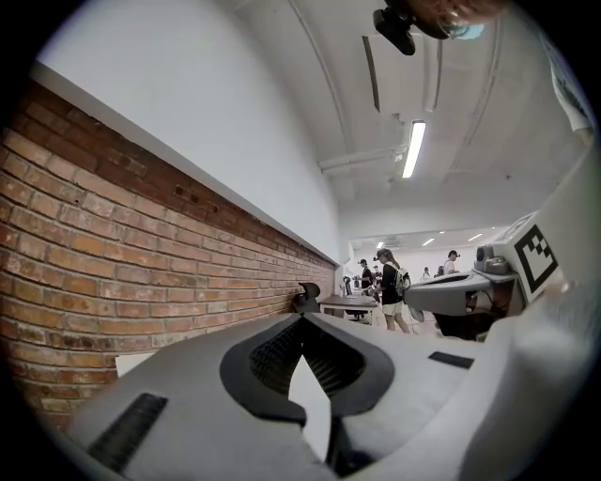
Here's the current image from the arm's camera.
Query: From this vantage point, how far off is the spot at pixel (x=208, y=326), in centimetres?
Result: 51.6 centimetres
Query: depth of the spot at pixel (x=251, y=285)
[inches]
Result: 32.3 inches
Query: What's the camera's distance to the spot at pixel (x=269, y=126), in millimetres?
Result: 849 millimetres
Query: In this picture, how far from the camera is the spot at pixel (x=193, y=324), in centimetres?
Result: 45.8 centimetres
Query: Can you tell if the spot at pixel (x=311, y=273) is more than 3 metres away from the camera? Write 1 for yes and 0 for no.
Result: 0
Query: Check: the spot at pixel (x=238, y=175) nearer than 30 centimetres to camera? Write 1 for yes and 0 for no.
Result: 0
